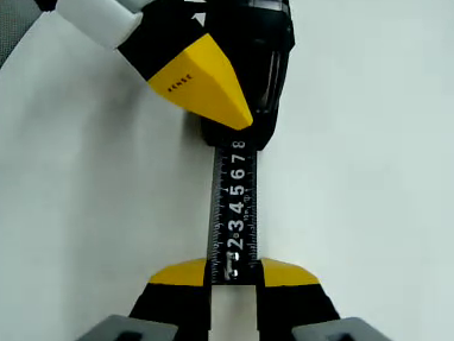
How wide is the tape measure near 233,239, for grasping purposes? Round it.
Best guess: 0.02 m.
